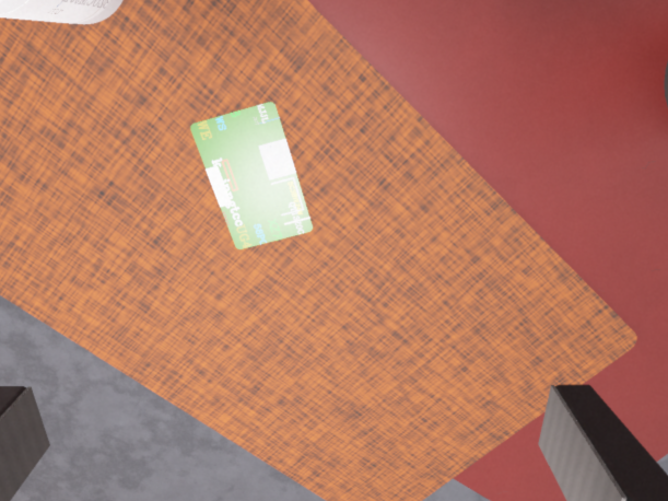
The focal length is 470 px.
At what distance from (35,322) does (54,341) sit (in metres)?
0.06

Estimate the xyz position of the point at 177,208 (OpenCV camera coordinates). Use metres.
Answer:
(-0.102, -0.027, 0.306)

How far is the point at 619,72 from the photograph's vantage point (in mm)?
277

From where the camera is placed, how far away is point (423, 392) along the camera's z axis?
369 mm

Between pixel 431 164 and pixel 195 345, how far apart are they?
213 millimetres

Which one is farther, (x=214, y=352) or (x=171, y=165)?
(x=214, y=352)

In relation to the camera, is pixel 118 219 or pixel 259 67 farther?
pixel 118 219

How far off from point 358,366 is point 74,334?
210mm

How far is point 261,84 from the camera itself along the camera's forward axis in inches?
10.88

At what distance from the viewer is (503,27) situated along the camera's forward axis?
0.27m

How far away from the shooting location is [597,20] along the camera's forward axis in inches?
10.47

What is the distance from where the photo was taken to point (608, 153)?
0.30 m

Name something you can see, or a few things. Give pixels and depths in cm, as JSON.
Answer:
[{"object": "card", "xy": [253, 175], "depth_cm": 29.7}]

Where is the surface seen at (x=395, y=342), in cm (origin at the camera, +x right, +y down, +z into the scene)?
(4.6, 6.9, 35.0)

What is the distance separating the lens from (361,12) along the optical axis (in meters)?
0.26

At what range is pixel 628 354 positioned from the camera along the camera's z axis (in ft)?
1.18

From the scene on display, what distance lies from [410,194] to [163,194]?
15.9 cm

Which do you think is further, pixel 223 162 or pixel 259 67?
pixel 223 162
